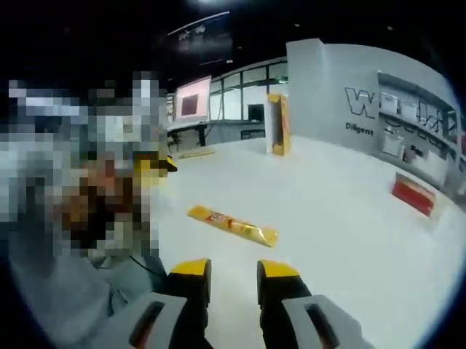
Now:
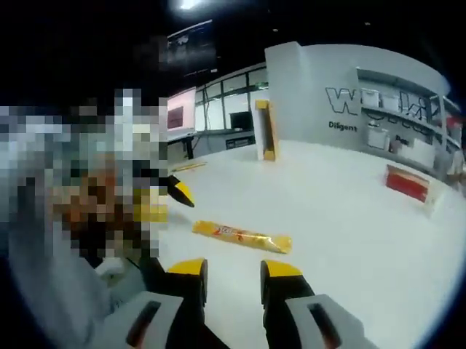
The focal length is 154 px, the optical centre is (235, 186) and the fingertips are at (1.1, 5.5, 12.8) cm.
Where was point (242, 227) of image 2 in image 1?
[234, 216]
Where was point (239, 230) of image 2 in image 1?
[231, 218]
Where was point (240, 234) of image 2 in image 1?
[230, 222]
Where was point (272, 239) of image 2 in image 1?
[262, 231]
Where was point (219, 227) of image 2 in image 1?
[212, 213]
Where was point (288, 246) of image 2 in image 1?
[273, 239]
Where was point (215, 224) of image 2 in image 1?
[210, 210]
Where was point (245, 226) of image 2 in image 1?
[238, 215]
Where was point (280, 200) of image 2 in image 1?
[279, 194]
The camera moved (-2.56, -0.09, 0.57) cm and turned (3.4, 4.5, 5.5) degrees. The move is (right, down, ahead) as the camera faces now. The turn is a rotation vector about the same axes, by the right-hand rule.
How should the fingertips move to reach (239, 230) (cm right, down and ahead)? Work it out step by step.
In image 1: (231, 218)
Lens distortion: small
With the camera's turn undone = (231, 218) rotated by (-3.4, -4.5, -5.5) degrees = (222, 229)
Shift in x = 222 - 239 = -17 px
Pixels from centre = 222 - 235 = -13 px
Depth = (focal length × move right - pixels from centre × move ahead) / shift = (154 × (-2.56) - (-13) × 0.57) / (-17) = (-394.24 - (-7.41)) / (-17) = -386.83 / (-17) = 22.8 cm
Right of the camera = (x - centre x) × depth / focal length = (239 - 235) × 22.8 / 154 = 0.6 cm
Down from the camera = (y - centre y) × depth / focal length = (230 - 186) × 22.8 / 154 = 6.5 cm
From the fingertips = (right, down, depth) - fingertips = (0.6, 6.5, 22.8) - (1.1, 5.5, 12.8) = (-0.5, 1.0, 10.0) cm
Between the fingers? no
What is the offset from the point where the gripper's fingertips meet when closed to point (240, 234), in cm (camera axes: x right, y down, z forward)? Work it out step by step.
In image 1: (230, 222)
Lens distortion: small
With the camera's turn undone = (230, 222) rotated by (-3.4, -4.5, -5.5) degrees = (222, 233)
Shift in x = 222 - 240 = -18 px
Pixels from centre = 222 - 235 = -13 px
Depth = (focal length × move right - pixels from centre × move ahead) / shift = (154 × (-2.56) - (-13) × 0.57) / (-18) = (-394.24 - (-7.41)) / (-18) = -386.83 / (-18) = 21.5 cm
Right of the camera ≈ 0.8 cm
Down from the camera ≈ 6.9 cm
From the fingertips = (right, down, depth) - fingertips = (0.8, 6.9, 21.5) - (1.1, 5.5, 12.8) = (-0.3, 1.4, 8.7) cm
Between the fingers? no
